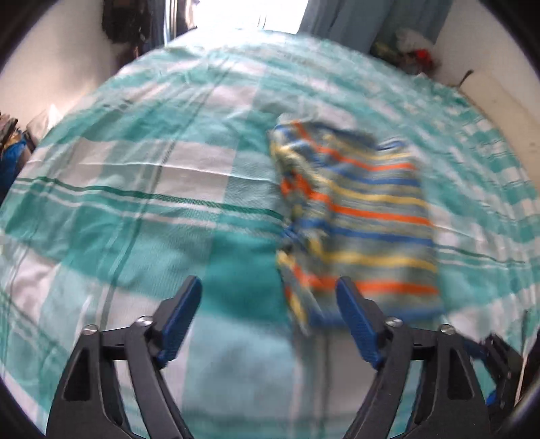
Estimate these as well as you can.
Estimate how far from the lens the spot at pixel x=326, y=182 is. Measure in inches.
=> about 7.6in
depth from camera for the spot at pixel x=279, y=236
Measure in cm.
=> about 17.4cm
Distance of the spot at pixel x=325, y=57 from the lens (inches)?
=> about 23.3in
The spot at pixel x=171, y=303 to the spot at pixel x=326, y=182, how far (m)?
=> about 0.168m
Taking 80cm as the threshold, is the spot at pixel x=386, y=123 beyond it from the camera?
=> no
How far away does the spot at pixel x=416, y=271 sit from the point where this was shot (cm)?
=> about 15.3cm
